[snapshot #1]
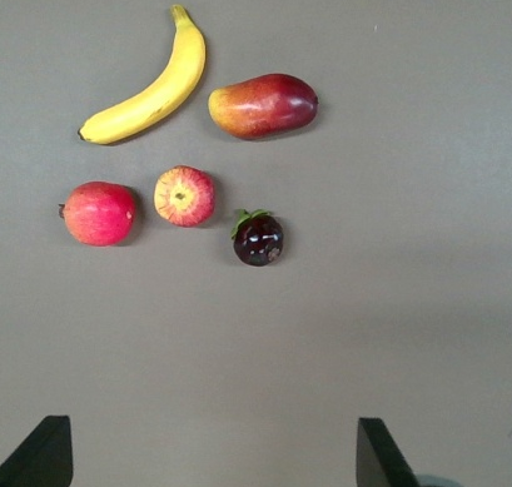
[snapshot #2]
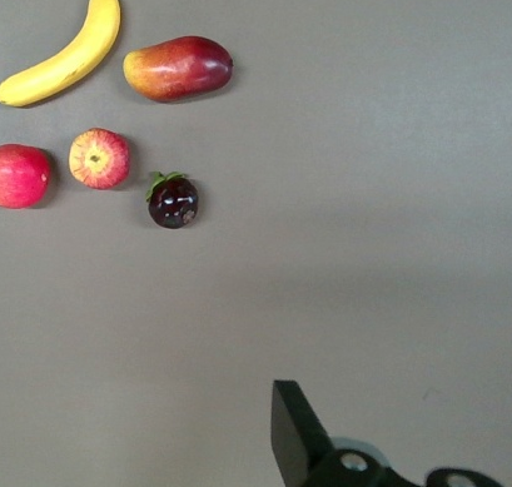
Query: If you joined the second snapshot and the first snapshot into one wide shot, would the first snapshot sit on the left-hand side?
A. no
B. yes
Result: B
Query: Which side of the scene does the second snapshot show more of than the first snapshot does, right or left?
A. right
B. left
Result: A
